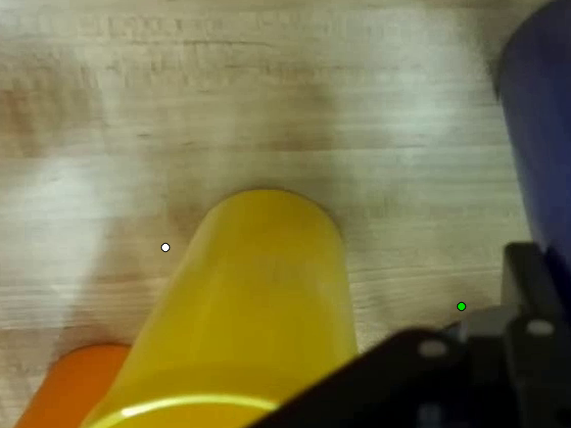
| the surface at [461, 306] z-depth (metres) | 0.32 |
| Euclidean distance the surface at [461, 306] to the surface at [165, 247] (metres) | 0.12 |
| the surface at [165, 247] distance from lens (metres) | 0.31 |
